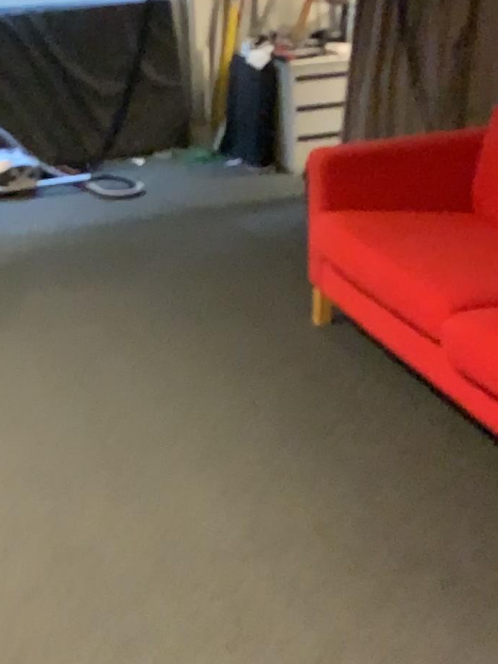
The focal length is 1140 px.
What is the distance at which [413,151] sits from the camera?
3.96 m

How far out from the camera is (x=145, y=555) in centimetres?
273

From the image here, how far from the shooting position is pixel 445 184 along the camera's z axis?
13.0ft

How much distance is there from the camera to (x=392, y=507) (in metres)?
2.89

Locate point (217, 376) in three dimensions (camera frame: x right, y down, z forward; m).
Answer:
(-0.10, 0.14, 3.69)

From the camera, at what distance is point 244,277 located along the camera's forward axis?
456 cm

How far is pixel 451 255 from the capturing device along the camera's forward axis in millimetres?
3424

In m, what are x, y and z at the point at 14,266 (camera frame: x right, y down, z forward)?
(-0.97, -0.27, 4.73)

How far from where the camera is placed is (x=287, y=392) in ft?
11.7

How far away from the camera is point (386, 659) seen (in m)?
2.35

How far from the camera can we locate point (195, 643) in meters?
2.42

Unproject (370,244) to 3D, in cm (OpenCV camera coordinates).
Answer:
(38, -28, 359)
